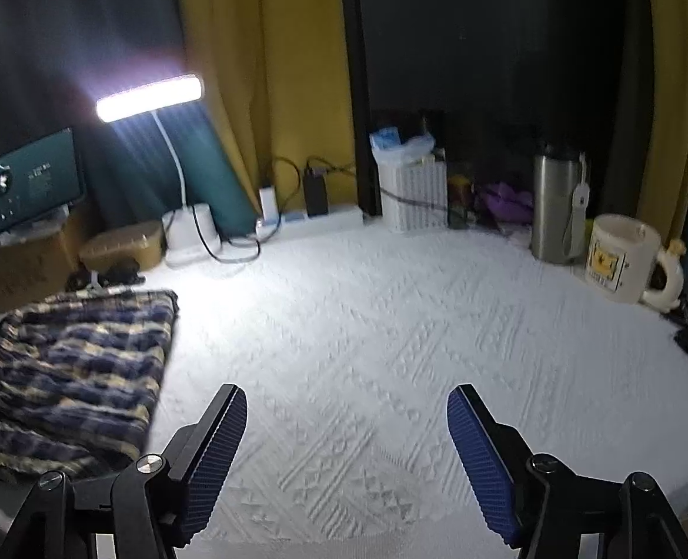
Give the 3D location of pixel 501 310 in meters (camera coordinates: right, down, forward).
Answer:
(0.177, 0.033, 0.380)

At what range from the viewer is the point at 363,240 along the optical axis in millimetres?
579

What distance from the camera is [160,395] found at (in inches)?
12.54

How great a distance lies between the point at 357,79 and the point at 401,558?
61.7 centimetres

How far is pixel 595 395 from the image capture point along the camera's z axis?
0.253 meters

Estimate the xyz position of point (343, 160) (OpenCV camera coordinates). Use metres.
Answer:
(-0.001, -0.210, 0.622)

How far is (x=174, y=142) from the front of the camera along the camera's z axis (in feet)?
1.691

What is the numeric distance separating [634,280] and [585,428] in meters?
0.217

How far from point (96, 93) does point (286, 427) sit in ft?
2.004

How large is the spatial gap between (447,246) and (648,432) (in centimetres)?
38.6

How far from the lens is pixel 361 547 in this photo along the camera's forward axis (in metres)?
0.189

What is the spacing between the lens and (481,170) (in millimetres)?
653

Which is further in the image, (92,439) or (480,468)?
(92,439)

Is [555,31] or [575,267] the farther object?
[555,31]

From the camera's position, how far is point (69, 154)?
0.512 meters

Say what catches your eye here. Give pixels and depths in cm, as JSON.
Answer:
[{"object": "white bin", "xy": [413, 196], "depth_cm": 55.5}, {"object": "pants", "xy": [75, 373], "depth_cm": 29.9}]

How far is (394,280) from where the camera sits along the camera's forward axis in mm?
465

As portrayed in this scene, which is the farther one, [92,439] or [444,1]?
[444,1]
